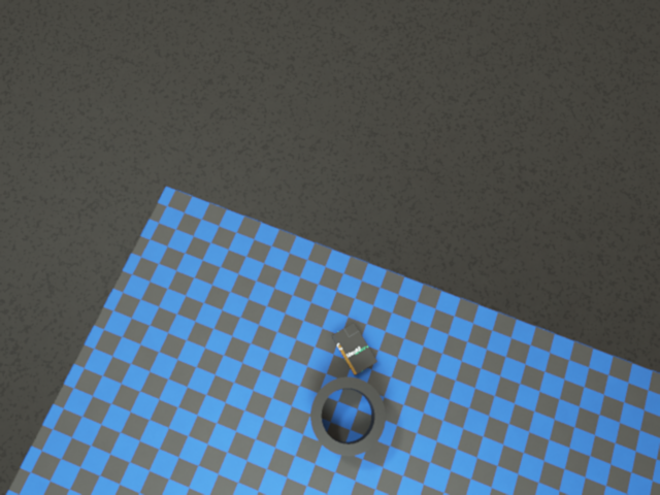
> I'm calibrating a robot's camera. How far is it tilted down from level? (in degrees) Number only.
73
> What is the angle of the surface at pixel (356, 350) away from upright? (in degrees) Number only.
90
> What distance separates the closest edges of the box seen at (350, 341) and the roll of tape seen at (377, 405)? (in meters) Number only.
0.005
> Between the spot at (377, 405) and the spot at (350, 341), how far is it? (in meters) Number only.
0.108
